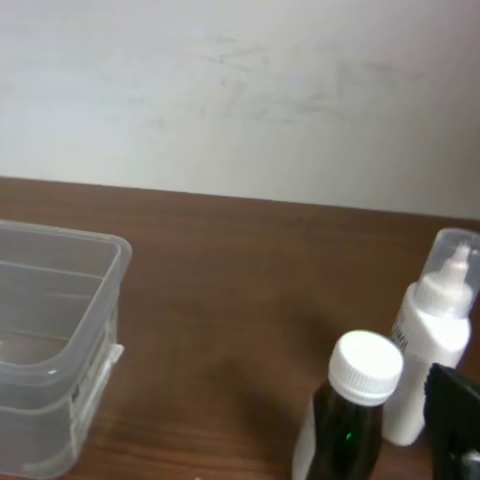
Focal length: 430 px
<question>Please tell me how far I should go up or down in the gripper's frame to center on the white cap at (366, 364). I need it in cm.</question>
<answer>5.8 centimetres down</answer>
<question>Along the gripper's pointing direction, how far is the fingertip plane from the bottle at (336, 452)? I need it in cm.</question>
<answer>approximately 7.2 centimetres</answer>
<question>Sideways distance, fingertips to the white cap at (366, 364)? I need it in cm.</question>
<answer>8.0 centimetres to the right</answer>
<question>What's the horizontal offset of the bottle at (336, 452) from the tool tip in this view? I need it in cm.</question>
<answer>7.3 centimetres to the right</answer>
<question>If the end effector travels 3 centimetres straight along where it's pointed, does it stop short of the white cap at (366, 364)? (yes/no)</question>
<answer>yes</answer>
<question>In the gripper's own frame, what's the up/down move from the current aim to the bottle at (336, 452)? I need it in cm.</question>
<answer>10.6 centimetres down</answer>
